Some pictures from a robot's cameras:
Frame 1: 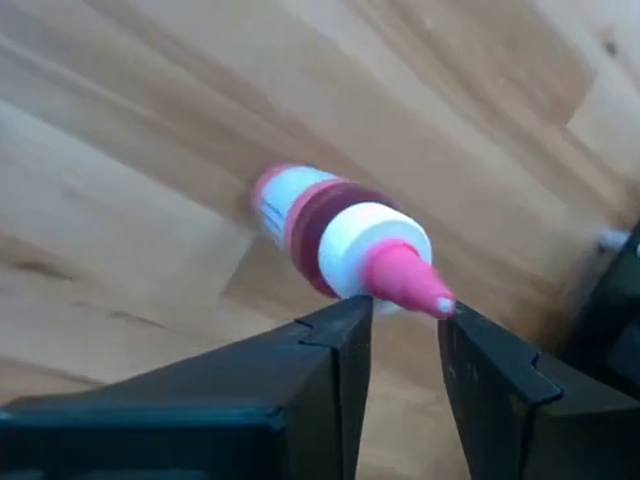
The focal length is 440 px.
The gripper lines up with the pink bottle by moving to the left.
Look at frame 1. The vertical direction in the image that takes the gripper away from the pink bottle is down.
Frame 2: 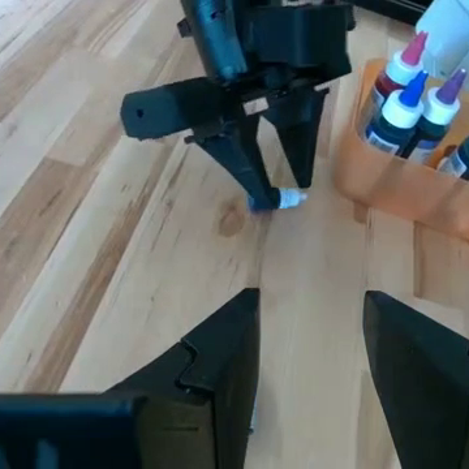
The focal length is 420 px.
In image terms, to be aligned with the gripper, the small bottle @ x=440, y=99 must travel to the left.
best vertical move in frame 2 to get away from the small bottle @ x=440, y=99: down
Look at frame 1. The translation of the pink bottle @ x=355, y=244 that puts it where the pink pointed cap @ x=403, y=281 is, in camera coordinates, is 1.2 cm right, 0.8 cm down and 1.1 cm back.
